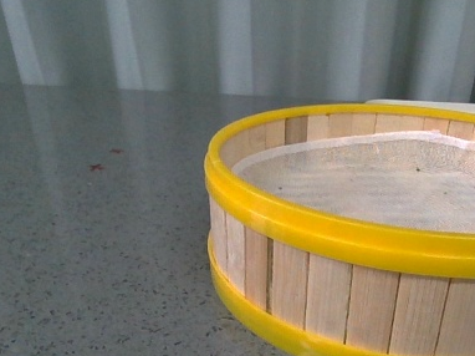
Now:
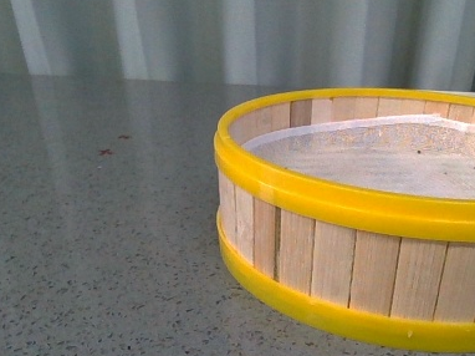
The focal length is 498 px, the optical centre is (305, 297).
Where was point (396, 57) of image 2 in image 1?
[393, 68]
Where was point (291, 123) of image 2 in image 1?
[286, 140]
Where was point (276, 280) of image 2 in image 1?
[269, 312]
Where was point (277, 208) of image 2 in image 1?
[269, 239]
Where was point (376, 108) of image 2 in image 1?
[373, 124]
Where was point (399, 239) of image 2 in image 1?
[398, 275]
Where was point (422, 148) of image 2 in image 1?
[421, 166]
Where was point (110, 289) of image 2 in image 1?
[94, 319]
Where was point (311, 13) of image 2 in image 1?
[308, 23]
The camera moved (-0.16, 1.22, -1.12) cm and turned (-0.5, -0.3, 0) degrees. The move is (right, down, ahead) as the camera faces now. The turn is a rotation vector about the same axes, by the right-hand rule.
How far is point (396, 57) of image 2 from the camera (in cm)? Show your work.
Same point in image 1: (393, 68)
Lens distortion: small
With the camera's turn undone = (393, 68) rotated by (0.5, 0.3, 0) degrees = (396, 62)
Parallax in y = 62 - 57 = 5 px, too small to triangulate
Depth by eye ≈ 72.0 cm
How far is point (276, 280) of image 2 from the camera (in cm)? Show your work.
Same point in image 1: (269, 312)
Lens distortion: small
With the camera's turn undone = (269, 312) rotated by (0.5, 0.3, 0) degrees = (272, 308)
Parallax in y = 308 - 280 = 28 px
Pixels from centre = 308 - 297 = 11 px
Depth = (focal length · move down - pixels from centre · move ahead) / parallax = (498 · 1.22 - 11 · (-1.12)) / 28 = (607.56 - (-12.32)) / 28 = 619.88 / 28 = 22.1 cm
